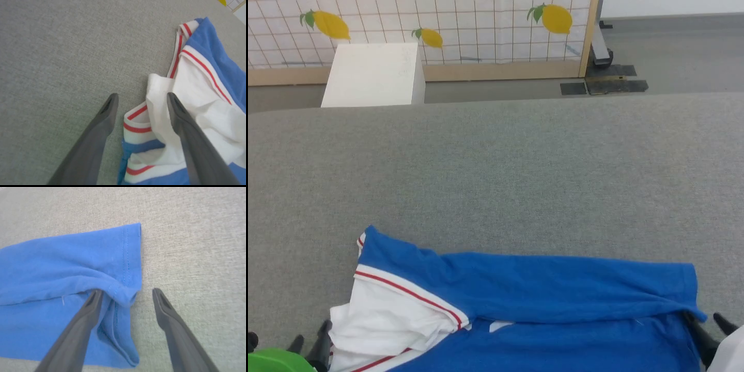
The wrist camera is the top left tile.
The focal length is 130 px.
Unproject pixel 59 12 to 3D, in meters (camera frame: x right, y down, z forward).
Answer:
(-0.066, -0.083, 0.132)

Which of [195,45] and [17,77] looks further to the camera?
[195,45]

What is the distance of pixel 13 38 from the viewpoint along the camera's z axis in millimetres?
117

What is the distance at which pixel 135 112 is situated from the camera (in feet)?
0.42

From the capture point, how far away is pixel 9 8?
0.400 feet

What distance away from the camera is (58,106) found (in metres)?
0.12

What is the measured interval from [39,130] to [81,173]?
0.07 metres

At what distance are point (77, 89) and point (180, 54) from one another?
0.426 feet

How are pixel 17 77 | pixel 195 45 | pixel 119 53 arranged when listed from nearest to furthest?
pixel 17 77, pixel 119 53, pixel 195 45

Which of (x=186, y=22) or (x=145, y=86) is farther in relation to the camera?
(x=186, y=22)

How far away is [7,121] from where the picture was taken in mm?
107

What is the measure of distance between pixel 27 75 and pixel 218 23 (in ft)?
1.05

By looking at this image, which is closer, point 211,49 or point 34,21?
point 34,21

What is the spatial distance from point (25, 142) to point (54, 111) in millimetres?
32

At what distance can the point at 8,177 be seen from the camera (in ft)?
0.34

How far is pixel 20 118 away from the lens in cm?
10.9

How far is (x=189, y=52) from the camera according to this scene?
0.516 ft

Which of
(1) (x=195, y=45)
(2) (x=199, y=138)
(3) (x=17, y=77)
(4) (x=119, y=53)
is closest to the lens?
(2) (x=199, y=138)

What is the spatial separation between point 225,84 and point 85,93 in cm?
19.8

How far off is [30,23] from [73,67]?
5.8cm

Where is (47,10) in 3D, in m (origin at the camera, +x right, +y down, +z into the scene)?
(-0.076, -0.082, 0.130)

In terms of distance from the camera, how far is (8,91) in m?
0.11

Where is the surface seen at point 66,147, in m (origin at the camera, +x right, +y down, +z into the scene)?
(-0.047, 0.046, 0.113)
